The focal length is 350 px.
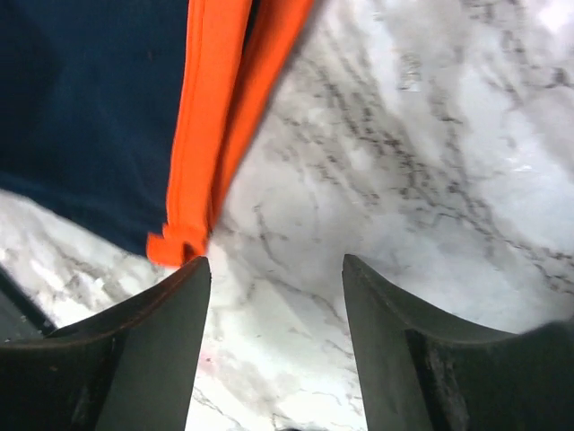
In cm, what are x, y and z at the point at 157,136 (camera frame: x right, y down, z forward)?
(-5.7, -3.5, 15.2)

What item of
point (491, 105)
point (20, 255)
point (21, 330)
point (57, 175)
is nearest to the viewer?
point (491, 105)

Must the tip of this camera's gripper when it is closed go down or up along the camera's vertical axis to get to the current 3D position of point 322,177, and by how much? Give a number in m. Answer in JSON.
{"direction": "up", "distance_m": 0.035}

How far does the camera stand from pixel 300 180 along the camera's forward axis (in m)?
0.14

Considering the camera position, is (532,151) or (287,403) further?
(287,403)

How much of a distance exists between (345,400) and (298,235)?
4.00 inches

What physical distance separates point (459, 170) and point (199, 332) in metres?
0.11

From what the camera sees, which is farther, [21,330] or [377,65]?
[21,330]

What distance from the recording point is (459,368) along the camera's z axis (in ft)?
0.16

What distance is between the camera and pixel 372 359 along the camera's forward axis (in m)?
0.10

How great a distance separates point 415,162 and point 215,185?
0.271 ft

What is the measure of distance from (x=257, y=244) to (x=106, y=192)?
83 millimetres

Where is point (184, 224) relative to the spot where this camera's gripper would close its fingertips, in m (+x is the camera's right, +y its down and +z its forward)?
(-0.043, -0.017, 0.016)

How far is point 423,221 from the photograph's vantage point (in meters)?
0.14

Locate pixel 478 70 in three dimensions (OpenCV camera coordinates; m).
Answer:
(0.059, -0.046, 0.109)

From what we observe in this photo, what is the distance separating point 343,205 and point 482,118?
57mm

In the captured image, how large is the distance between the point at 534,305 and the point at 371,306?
8.4 centimetres

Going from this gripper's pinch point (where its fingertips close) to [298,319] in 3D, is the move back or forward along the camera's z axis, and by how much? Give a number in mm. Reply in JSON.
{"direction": "forward", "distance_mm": 27}

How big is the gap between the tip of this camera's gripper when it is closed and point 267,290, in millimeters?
30

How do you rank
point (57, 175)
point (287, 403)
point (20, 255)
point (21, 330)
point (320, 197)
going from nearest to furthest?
point (320, 197) < point (57, 175) < point (287, 403) < point (20, 255) < point (21, 330)

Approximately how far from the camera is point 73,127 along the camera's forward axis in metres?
0.17

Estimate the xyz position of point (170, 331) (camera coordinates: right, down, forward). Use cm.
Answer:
(-3.3, 3.2, 9.8)

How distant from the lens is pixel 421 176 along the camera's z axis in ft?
0.42

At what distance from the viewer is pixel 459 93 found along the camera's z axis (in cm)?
11.3

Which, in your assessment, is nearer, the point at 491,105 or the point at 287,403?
the point at 491,105

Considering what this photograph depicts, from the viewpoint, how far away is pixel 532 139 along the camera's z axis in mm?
112

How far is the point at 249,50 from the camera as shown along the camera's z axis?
12.3 cm
